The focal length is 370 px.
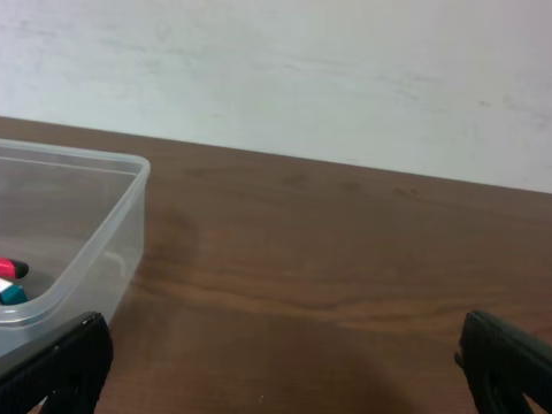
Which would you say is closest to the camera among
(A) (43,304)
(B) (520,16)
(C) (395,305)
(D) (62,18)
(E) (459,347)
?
(A) (43,304)

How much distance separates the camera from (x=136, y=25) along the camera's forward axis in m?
0.528

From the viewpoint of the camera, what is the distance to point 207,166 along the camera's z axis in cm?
55.1

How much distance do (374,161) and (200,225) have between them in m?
0.326

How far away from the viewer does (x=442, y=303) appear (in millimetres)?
360

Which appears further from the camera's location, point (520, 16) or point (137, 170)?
point (520, 16)

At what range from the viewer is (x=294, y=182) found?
0.542 meters

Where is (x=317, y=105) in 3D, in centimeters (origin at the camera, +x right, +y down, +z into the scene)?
(6.4, -15.5, 56.9)

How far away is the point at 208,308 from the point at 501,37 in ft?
1.712

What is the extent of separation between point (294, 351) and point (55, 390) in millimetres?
237

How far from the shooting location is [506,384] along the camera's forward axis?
7.9 centimetres

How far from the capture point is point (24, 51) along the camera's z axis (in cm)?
55.7

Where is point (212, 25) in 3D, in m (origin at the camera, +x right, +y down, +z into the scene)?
(-0.089, -0.254, 0.520)

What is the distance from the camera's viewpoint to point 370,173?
1.978 feet

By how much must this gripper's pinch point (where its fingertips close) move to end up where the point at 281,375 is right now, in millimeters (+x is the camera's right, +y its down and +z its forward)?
(3, 89, 179)

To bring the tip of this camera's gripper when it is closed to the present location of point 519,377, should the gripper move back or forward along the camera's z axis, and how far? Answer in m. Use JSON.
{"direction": "back", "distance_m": 0.022}

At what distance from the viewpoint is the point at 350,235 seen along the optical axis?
44.2 cm

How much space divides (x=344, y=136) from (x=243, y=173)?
17.5cm

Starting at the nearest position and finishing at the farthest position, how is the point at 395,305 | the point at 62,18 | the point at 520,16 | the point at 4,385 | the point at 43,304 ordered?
the point at 4,385, the point at 43,304, the point at 395,305, the point at 520,16, the point at 62,18

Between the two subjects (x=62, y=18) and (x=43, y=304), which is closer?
(x=43, y=304)

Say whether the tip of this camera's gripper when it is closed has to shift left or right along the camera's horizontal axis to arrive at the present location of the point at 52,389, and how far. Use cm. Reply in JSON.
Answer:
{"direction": "left", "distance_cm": 4.5}

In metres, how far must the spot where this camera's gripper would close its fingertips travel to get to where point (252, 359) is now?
0.205

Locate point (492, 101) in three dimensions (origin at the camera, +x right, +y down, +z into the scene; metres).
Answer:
(0.324, -0.157, 0.550)

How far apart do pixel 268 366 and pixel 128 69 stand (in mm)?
482

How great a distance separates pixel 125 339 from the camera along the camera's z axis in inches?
11.14

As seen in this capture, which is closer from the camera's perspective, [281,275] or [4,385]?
[4,385]

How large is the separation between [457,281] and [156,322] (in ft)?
0.989
